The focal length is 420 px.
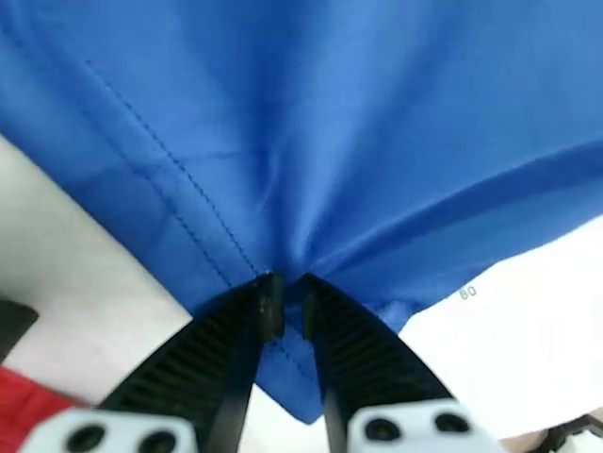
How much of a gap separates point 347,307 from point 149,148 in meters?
0.065

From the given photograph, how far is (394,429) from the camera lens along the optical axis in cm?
7.3

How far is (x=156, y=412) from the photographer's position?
7.8cm

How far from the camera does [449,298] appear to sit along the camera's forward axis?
0.464 ft

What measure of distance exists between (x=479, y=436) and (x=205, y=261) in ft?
0.263

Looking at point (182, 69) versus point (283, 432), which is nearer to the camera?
point (182, 69)

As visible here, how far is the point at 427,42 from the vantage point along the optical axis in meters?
0.108

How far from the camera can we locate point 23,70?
93mm

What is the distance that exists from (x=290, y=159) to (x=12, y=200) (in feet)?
0.221

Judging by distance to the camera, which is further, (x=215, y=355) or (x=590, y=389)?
(x=590, y=389)

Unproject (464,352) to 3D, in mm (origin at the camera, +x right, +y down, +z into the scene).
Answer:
(60, 46, 157)

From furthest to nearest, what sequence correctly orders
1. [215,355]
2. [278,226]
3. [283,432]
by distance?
[283,432], [278,226], [215,355]

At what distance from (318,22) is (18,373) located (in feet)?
0.434

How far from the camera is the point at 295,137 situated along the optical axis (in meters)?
0.112

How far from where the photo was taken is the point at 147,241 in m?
0.115

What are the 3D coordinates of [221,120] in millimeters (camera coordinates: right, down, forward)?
(-20, -27, 108)

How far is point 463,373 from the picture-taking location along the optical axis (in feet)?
0.537

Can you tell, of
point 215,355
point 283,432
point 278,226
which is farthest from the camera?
point 283,432

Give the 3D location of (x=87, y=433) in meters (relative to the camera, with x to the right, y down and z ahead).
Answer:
(-0.036, 0.035, 0.072)

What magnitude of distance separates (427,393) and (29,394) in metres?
0.118

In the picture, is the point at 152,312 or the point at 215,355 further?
the point at 152,312

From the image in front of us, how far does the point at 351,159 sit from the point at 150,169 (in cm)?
5.3

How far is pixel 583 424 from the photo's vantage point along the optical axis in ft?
0.654
